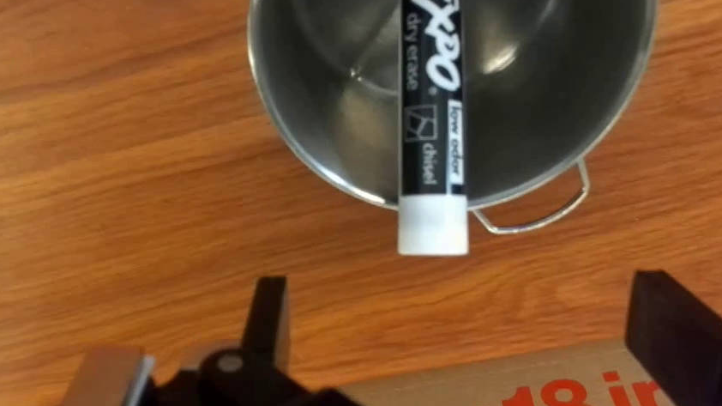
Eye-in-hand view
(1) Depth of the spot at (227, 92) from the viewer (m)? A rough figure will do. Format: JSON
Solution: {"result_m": 0.24}
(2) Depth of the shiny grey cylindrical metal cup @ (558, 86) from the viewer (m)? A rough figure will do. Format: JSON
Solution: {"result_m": 0.21}
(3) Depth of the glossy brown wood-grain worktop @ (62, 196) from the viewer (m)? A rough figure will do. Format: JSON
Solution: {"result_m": 0.27}
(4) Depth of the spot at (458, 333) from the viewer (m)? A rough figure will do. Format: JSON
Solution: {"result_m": 0.32}
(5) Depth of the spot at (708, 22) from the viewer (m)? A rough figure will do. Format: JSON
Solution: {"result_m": 0.23}
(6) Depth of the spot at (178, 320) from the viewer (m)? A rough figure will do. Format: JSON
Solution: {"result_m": 0.31}
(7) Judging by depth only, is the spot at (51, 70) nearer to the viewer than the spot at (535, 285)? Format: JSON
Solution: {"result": true}
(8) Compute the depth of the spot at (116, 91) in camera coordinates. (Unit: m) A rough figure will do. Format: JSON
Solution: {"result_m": 0.24}
